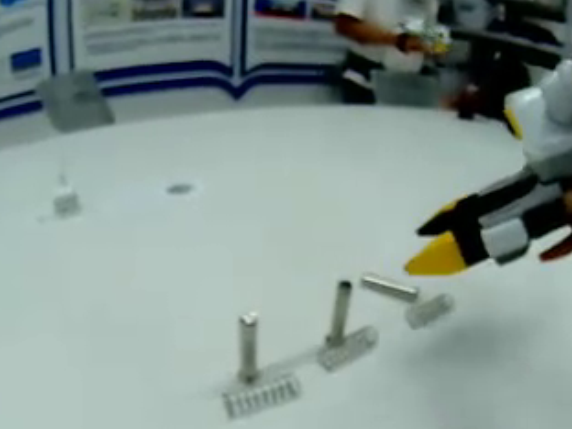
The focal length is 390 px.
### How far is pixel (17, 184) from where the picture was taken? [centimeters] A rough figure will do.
about 60cm

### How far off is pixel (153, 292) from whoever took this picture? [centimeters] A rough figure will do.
about 35cm

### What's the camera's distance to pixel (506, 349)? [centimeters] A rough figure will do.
about 30cm

